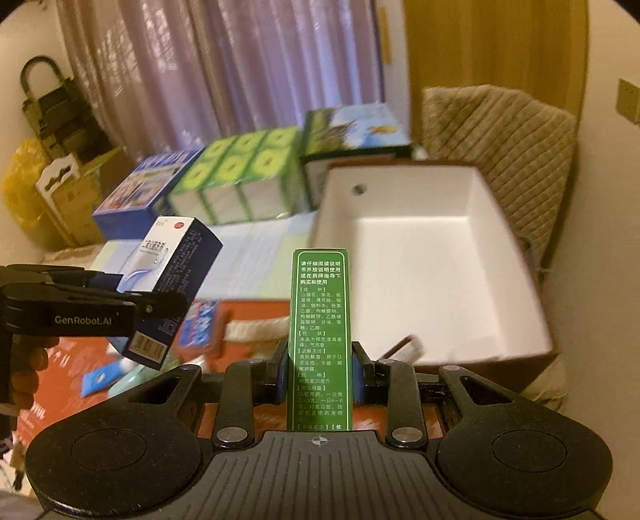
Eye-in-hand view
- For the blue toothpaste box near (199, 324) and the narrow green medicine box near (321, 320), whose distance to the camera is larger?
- the blue toothpaste box
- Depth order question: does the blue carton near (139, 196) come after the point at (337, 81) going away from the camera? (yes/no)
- no
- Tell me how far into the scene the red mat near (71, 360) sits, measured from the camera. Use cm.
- 40.6 centimeters
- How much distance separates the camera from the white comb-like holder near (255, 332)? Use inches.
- 14.0 inches
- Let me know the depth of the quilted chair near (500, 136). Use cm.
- 54.9 centimeters
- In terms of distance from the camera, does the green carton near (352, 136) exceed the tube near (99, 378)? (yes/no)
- yes
